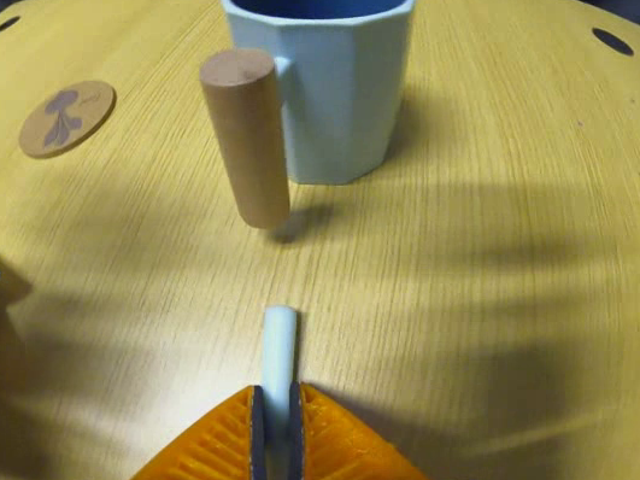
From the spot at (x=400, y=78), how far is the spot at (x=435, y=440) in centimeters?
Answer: 17.4
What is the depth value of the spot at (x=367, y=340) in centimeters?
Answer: 16.0
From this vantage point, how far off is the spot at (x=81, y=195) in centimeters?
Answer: 19.7
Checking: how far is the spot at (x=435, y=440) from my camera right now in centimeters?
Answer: 13.9
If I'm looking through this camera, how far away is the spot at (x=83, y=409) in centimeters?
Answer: 14.1
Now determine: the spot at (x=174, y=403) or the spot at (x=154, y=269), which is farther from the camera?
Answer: spot at (x=154, y=269)
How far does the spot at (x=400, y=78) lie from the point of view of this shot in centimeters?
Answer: 14.9
